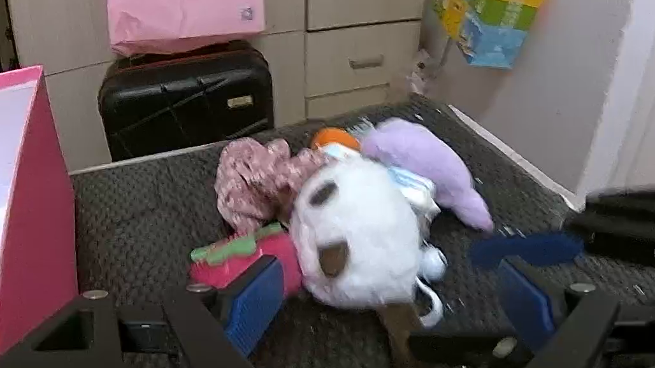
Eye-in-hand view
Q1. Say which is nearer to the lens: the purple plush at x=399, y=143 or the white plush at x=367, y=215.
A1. The white plush is closer.

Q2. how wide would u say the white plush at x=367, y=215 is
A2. It's about 6.5 cm across.

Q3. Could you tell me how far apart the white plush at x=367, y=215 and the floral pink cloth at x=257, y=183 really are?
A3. They're about 8.2 cm apart.

